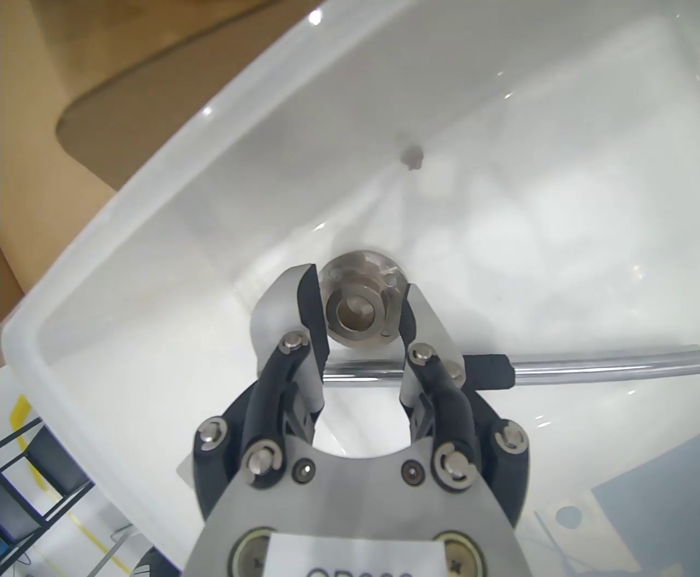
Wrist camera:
**Question:** Depth of the spot at pixel [128, 450] from the viewer (millimetres)? Digits only.
**Answer:** 242

**Question:** Is the spot at pixel [601, 127] or the spot at pixel [126, 416] the nearer one?
**Answer:** spot at pixel [601, 127]

**Question:** At what distance from the camera does the spot at pixel [76, 344] appear (millimetres)? Digits only.
**Answer:** 209

**Question:** Quick one: depth of the spot at pixel [564, 96] (millimetres)? Digits only.
**Answer:** 109

**Question:** what is distance of the spot at pixel [352, 464] to the camera
(Unit: millimetres) Digits only.
**Answer:** 62

